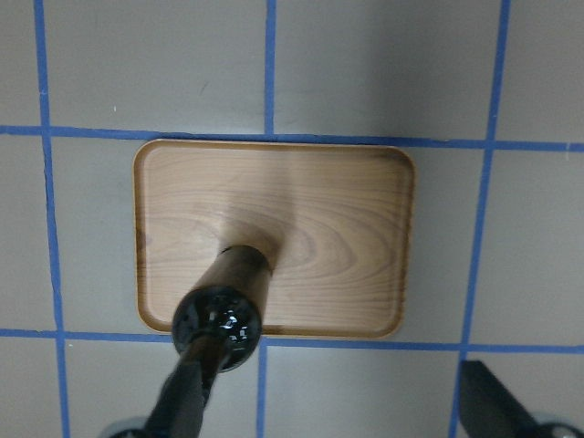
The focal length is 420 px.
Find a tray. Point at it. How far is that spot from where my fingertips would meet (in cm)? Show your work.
Where the fingertips would meet: pixel (327, 372), depth ~ 16.0 cm
Tray: pixel (325, 210), depth ~ 47.9 cm
Forward = object depth - fingertip depth = 47.9 - 16.0 = 31.9 cm
Right of the fingertips ~ 2.1 cm
Down from the fingertips ~ -6.7 cm
Distance = sqrt(forward**2 + right**2 + down**2) = sqrt(31.9**2 + 2.1**2 + (-6.7)**2) = 32.7 cm
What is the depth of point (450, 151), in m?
0.469
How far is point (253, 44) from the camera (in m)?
0.447
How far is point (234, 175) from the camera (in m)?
0.472
